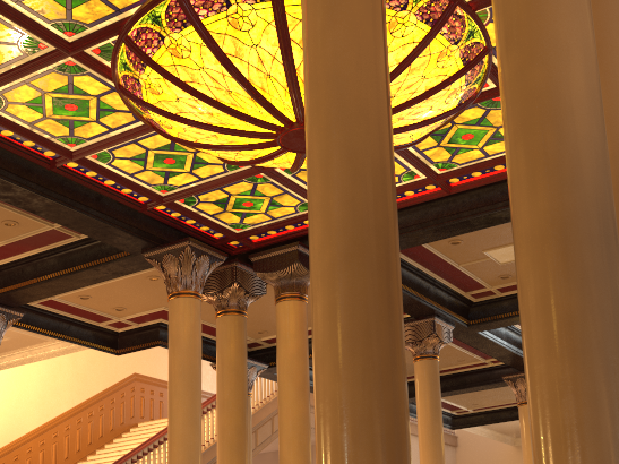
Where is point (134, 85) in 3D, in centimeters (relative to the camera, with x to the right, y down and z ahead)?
(-136, -111, 785)

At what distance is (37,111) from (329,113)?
5267 millimetres

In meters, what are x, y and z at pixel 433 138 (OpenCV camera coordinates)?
(1.15, -0.85, 9.27)

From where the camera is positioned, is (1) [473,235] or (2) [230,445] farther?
(1) [473,235]

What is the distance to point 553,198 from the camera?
3.25 m

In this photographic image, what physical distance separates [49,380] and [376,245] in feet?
56.5

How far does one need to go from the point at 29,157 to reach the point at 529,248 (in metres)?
6.85

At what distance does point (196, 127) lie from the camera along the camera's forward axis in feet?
26.0

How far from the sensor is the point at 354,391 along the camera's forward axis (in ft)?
11.3

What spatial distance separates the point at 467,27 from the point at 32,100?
3591 millimetres

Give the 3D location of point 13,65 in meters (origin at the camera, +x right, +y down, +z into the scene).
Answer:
(-2.29, -1.26, 7.90)

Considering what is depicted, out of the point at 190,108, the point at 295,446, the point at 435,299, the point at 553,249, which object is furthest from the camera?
the point at 435,299

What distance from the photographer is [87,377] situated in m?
20.7

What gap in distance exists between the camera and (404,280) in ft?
40.9

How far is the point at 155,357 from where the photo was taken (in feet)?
74.4

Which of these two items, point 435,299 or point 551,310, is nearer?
point 551,310

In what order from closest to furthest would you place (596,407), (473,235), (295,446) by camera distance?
(596,407)
(295,446)
(473,235)

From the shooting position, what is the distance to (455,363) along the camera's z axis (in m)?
17.3

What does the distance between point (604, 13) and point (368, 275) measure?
1.66 meters

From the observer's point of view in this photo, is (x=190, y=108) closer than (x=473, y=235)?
Yes

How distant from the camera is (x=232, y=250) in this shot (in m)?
11.6

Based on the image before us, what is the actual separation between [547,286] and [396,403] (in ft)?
2.30

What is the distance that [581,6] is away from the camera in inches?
140
